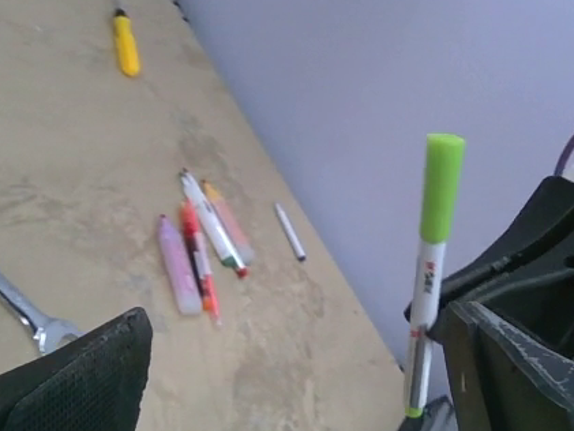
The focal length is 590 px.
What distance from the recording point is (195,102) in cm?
74.8

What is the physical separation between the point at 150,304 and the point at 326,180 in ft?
1.342

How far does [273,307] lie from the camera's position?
64.1 cm

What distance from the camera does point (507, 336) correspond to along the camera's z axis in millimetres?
113

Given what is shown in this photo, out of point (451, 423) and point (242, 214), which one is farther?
point (451, 423)

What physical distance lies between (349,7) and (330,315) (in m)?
0.420

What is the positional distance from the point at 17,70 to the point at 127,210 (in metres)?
0.157

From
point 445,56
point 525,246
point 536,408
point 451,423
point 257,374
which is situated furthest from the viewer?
point 451,423

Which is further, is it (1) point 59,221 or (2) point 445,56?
(2) point 445,56

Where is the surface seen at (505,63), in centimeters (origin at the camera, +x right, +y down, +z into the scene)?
(27.6, -19.2, 71.7)

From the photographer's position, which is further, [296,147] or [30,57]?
[296,147]

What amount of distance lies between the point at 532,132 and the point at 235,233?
39.1 cm

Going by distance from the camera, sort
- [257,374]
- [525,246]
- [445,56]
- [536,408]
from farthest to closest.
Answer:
[445,56], [257,374], [525,246], [536,408]

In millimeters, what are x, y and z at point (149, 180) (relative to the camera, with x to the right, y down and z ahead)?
(-135, -34, 595)

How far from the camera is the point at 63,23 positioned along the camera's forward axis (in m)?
0.629

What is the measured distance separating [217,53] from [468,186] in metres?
0.433

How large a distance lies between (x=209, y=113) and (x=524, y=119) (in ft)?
1.313

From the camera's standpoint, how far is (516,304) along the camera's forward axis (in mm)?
251

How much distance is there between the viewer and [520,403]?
0.088 m

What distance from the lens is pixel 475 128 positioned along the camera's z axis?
2.447 feet

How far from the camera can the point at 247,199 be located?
0.718 metres

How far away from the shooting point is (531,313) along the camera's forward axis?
0.259m

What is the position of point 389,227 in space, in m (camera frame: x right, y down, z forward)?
(0.146, 0.016, 0.821)
